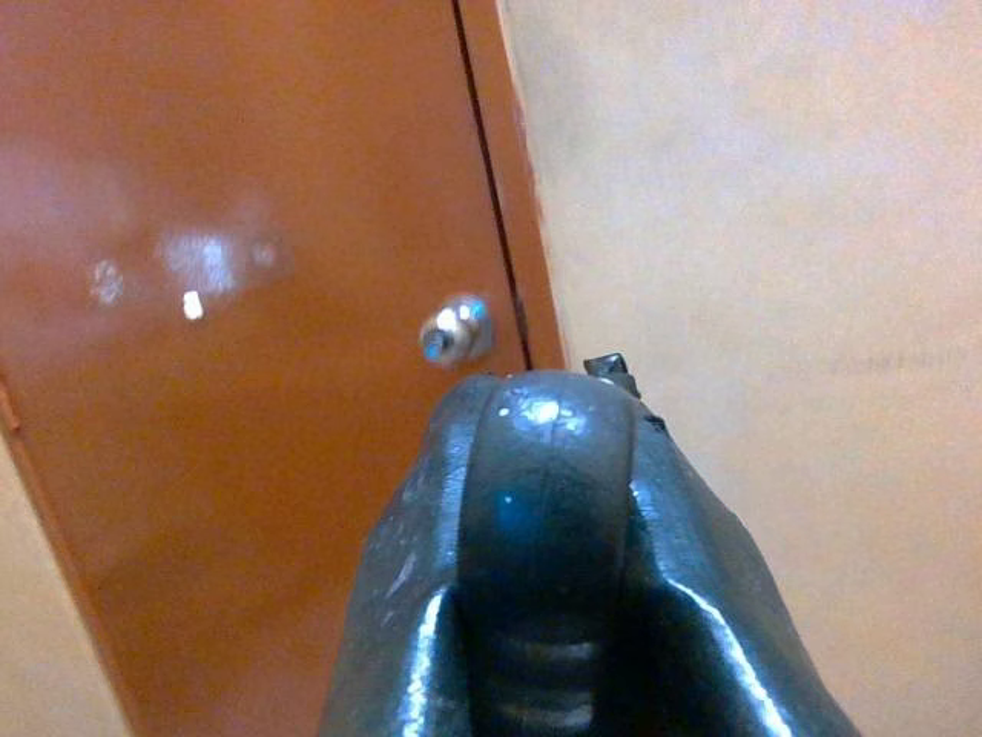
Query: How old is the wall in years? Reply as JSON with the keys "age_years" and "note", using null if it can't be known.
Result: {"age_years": null, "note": "The wall's age can't be told from the photo."}
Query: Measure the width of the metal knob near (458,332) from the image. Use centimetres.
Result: 6.8 centimeters
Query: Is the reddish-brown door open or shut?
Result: Shut
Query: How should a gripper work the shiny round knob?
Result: Grip its sides firmly and twist.
